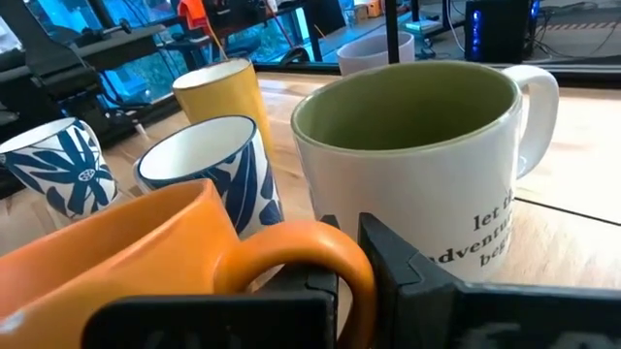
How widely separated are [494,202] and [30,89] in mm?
994

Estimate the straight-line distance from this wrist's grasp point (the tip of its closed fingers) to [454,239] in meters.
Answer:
0.04

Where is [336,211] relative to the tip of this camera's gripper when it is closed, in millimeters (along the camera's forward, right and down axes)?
(21, -2, -3)

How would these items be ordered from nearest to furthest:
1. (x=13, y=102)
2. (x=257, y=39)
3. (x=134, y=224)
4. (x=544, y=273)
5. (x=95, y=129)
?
1. (x=134, y=224)
2. (x=544, y=273)
3. (x=95, y=129)
4. (x=13, y=102)
5. (x=257, y=39)

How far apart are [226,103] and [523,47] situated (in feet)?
10.04

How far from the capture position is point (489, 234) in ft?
0.41

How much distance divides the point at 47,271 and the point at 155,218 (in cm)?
3.7

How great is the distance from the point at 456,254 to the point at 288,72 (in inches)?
25.71

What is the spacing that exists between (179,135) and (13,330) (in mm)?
208

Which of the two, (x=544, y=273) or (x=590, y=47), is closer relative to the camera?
(x=544, y=273)

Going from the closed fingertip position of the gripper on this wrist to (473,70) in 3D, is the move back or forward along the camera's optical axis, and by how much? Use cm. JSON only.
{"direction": "forward", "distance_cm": 3.5}

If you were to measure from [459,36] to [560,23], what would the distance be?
0.88m

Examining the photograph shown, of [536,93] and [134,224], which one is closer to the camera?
[134,224]

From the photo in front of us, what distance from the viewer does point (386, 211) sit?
0.12 m

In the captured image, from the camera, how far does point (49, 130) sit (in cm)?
38.0

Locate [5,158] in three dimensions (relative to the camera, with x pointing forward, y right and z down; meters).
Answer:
(0.328, -0.326, -0.017)

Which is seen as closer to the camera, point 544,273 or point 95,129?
point 544,273

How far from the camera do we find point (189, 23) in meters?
2.37

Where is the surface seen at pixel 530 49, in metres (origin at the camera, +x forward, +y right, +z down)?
(2.638, 1.804, -1.058)

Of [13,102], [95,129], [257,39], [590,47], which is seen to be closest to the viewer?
[95,129]

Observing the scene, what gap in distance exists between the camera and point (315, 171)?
0.12m

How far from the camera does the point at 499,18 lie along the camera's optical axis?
260.3cm

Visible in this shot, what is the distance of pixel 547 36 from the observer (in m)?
2.73

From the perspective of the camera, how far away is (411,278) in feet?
0.21

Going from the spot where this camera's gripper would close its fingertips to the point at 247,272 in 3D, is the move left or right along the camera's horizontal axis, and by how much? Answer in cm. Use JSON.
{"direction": "left", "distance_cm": 2.7}

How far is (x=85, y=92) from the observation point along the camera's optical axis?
547 millimetres

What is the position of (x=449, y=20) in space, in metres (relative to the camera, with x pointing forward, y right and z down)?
(3.618, 1.539, -1.784)
